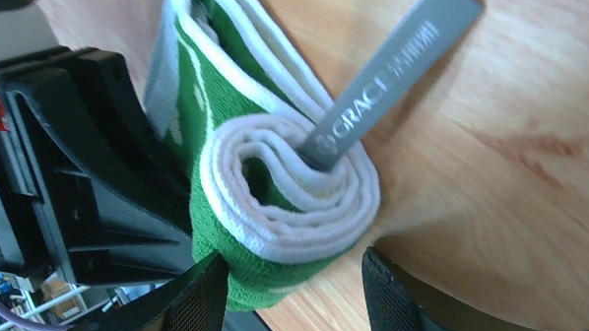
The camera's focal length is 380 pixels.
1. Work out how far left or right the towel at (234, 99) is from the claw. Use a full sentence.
The left-right offset of the towel at (234, 99) with respect to the end effector is 2.2 cm left.
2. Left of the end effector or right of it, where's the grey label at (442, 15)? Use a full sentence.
Aligning the TCP with the grey label at (442, 15) requires a shift to the right.
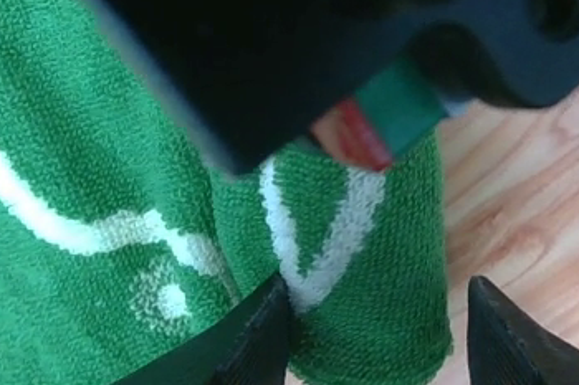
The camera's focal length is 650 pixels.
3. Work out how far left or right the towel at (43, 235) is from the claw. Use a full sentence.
The left-right offset of the towel at (43, 235) with respect to the end effector is 7.5 cm left.
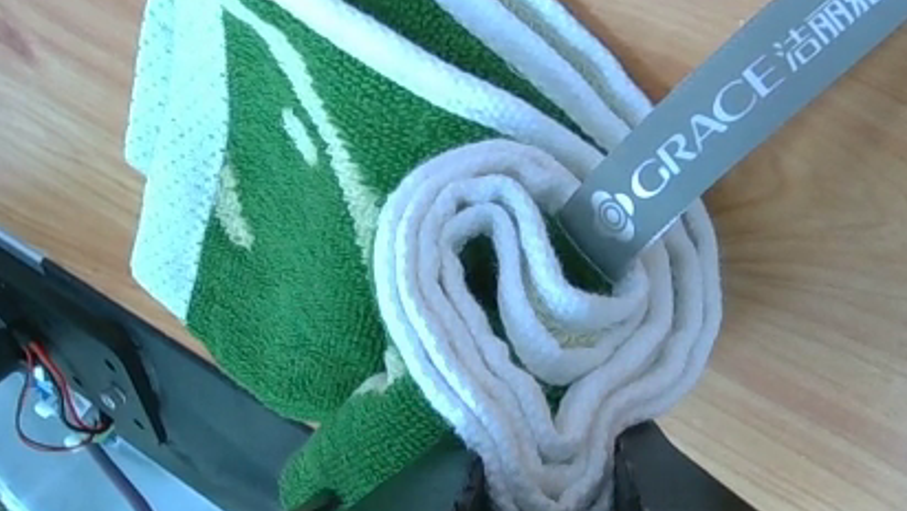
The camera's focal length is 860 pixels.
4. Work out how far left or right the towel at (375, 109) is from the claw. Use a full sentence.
The left-right offset of the towel at (375, 109) with respect to the end effector is 2.8 cm left.
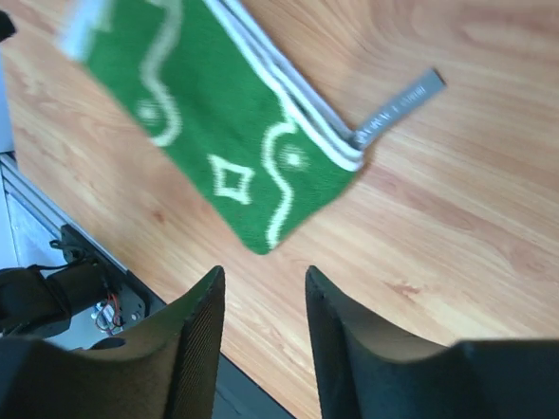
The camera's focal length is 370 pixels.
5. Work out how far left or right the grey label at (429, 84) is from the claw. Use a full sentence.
The left-right offset of the grey label at (429, 84) with respect to the end effector is 8.7 cm right.
